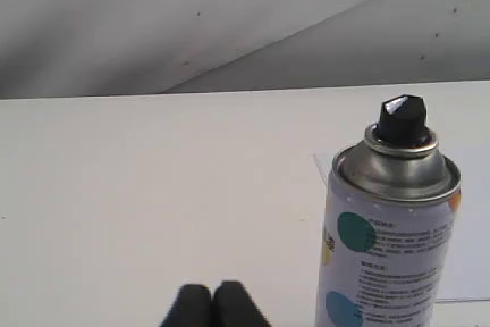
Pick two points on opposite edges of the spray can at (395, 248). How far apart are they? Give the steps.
Real size ≈ 5.6 cm
Edges: (324, 231), (443, 260)
Apparent size = √((443 - 324)² + (260 - 231)²) = 122 px
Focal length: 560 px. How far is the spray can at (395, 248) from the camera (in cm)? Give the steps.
Depth = focal length · real size / apparent size = 560 · 5.6 / 122 = 25.7 cm
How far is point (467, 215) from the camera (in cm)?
46.1
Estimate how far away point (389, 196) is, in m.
0.24
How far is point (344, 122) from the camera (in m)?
0.61
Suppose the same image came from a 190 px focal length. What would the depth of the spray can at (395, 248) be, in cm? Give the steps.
Depth = focal length · real size / apparent size = 190 · 5.6 / 122 = 8.7 cm
